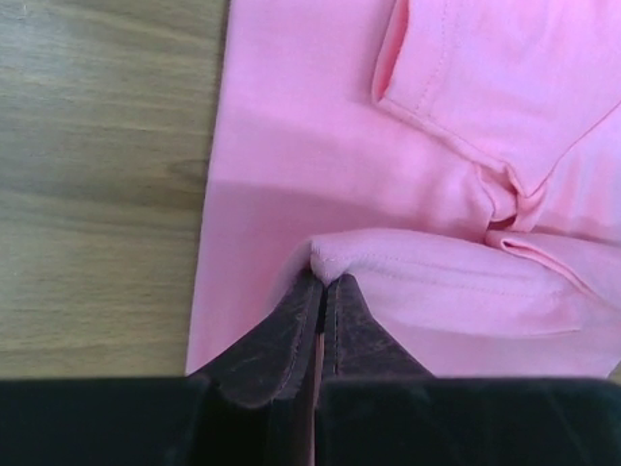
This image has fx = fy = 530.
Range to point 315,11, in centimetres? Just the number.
17.3
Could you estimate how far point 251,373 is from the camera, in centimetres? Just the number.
7.9
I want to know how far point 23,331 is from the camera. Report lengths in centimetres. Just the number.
18.5
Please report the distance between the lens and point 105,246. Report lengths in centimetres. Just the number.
18.3
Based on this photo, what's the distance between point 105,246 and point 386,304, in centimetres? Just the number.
9.8
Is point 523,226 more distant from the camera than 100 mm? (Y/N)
Y
